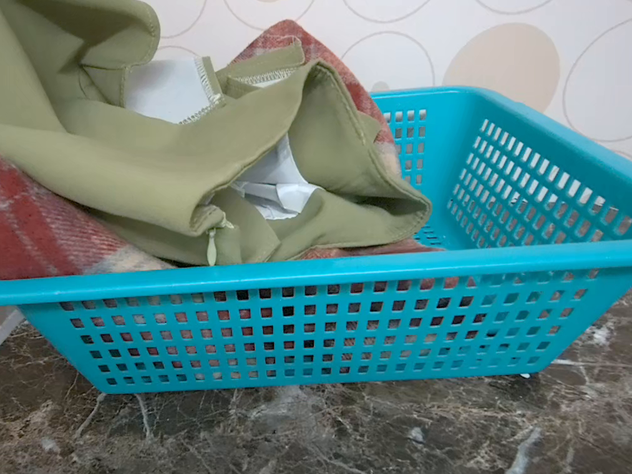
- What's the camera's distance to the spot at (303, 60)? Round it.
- 15 inches
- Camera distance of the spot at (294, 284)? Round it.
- 7 inches
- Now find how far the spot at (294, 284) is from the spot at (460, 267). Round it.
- 3 inches
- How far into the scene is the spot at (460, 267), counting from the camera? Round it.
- 7 inches
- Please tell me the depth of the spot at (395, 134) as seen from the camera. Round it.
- 16 inches
